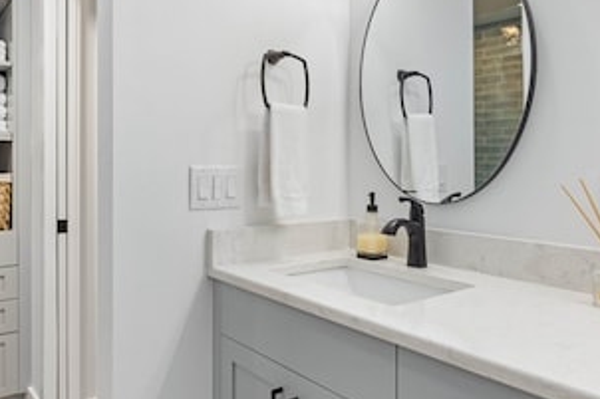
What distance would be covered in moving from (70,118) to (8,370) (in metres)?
1.18

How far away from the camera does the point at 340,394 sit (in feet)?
4.05

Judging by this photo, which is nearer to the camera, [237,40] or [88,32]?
[237,40]

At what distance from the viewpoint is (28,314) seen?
248cm

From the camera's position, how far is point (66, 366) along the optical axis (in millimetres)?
2288

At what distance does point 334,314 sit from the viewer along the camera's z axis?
119cm

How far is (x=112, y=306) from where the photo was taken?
1424mm

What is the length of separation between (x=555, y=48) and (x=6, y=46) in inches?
88.3

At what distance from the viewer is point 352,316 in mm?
1150

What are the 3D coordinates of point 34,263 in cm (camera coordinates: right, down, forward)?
(-118, 28, 240)

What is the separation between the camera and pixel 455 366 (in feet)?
3.26

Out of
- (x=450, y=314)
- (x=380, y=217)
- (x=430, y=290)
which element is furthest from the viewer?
(x=380, y=217)

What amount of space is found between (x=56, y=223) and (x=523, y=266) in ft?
5.65

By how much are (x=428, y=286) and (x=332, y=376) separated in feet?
1.46

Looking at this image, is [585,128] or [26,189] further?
[26,189]

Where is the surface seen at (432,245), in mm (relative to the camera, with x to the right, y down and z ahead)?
(381, 126, 1695)

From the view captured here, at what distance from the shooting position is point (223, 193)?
159 cm

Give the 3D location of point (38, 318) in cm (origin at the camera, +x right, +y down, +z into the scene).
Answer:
(-113, 51, 236)

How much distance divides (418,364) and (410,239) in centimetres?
59

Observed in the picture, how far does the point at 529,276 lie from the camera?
1475mm

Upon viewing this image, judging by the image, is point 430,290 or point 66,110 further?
point 66,110

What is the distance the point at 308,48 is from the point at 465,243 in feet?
2.52

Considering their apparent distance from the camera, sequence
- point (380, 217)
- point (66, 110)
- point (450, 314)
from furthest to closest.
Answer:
point (66, 110) → point (380, 217) → point (450, 314)
